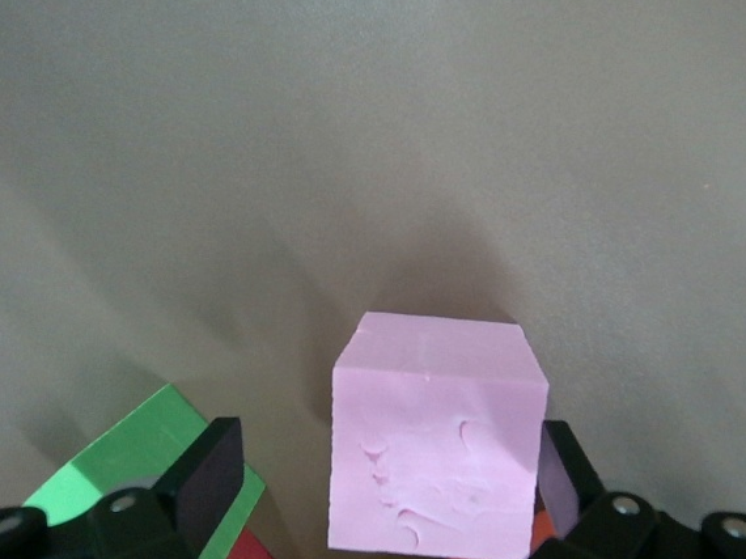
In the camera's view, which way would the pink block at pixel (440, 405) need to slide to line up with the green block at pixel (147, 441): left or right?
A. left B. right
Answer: A
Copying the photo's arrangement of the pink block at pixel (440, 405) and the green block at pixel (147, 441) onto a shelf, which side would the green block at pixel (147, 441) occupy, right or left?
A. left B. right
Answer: A
